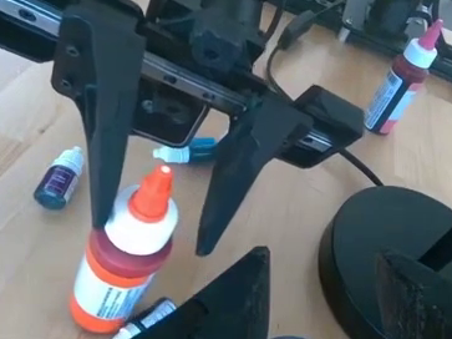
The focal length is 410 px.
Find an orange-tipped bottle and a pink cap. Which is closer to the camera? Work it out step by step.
Orange-tipped bottle: at (127, 251), depth ≈ 16.5 cm
Pink cap: at (428, 39), depth ≈ 35.6 cm
Compare the depths: 16.5 < 35.6
Closer: orange-tipped bottle
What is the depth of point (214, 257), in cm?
27.1
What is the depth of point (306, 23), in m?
0.48
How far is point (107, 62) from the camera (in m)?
0.15
